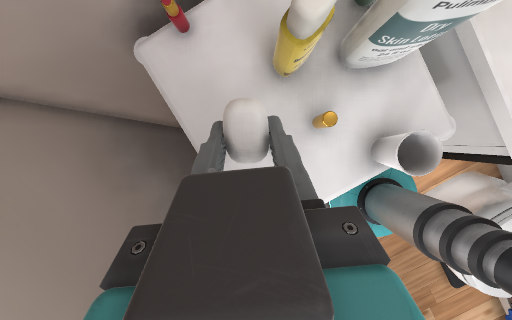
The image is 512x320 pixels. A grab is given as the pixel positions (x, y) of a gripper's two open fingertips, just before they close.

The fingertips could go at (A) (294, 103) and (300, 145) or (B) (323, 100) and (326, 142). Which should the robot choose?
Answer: B

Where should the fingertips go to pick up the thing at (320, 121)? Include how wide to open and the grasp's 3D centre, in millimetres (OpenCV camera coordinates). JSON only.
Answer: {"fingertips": [[317, 107], [324, 136]], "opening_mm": 41, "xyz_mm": [91, -54, 256]}

